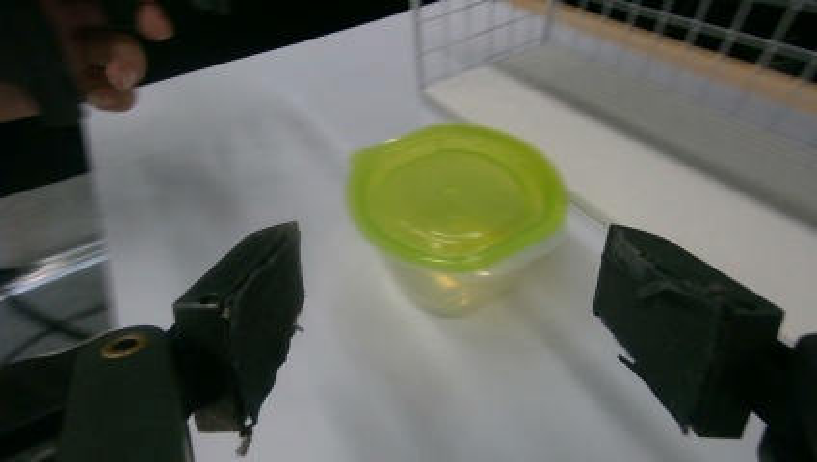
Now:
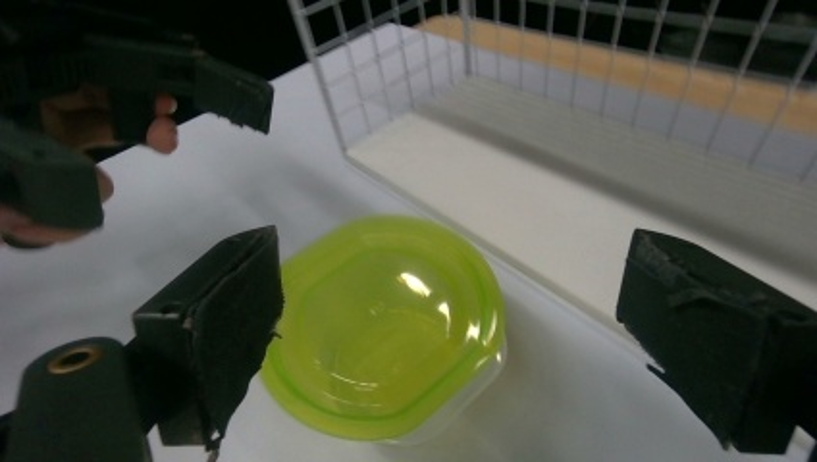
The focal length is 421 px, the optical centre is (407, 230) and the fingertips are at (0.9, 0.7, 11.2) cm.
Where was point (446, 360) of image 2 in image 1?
[504, 234]
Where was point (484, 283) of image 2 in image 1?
[550, 187]
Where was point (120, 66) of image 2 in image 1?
out of view
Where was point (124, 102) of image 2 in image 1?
out of view
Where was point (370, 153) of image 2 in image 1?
[447, 93]
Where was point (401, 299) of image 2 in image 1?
[473, 188]
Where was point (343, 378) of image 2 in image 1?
[417, 230]
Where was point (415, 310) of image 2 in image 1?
[484, 198]
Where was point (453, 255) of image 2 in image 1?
[525, 162]
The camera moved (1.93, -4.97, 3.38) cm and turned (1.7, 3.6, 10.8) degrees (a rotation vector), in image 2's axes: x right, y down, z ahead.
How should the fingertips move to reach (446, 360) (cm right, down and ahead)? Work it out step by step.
In image 1: (504, 234)
Lens distortion: small
Corrected for the turn = (504, 234) rotated by (-1.7, -3.6, -10.8) degrees = (477, 231)
Disparity in y = 231 - 360 = -129 px
Pixels from centre = 231 - 230 = 1 px
Depth = (focal length * move down - pixels from centre * move ahead) / disparity = (421 * (-4.97) - 1 * 3.38) / (-129) = (-2092.37 - 3.38) / (-129) = -2095.75 / (-129) = 16.2 cm
Right of the camera = (x - centre x) * depth / focal length = (446 - 407) * 16.2 / 421 = 1.5 cm
Down from the camera = (y - centre y) * depth / focal length = (360 - 230) * 16.2 / 421 = 5.0 cm
Offset = (right, down, depth) - fingertips = (1.5, 5.0, 16.2) - (0.9, 0.7, 11.2) = (0.6, 4.3, 5.0) cm
Would the fingertips close on that exact spot? no
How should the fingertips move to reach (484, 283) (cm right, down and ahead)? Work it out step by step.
In image 1: (550, 187)
Lens distortion: small
Corrected for the turn = (550, 187) rotated by (-1.7, -3.6, -10.8) degrees = (512, 177)
Disparity in y = 177 - 283 = -106 px
Pixels from centre = 177 - 230 = -53 px
Depth = (focal length * move down - pixels from centre * move ahead) / disparity = (421 * (-4.97) - (-53) * 3.38) / (-106) = (-2092.37 - (-179.14)) / (-106) = -1913.23 / (-106) = 18.0 cm
Right of the camera = (x - centre x) * depth / focal length = (484 - 407) * 18.0 / 421 = 3.3 cm
Down from the camera = (y - centre y) * depth / focal length = (283 - 230) * 18.0 / 421 = 2.3 cm
Offset = (right, down, depth) - fingertips = (3.3, 2.3, 18.0) - (0.9, 0.7, 11.2) = (2.4, 1.6, 6.8) cm
Would the fingertips close on that exact spot? no
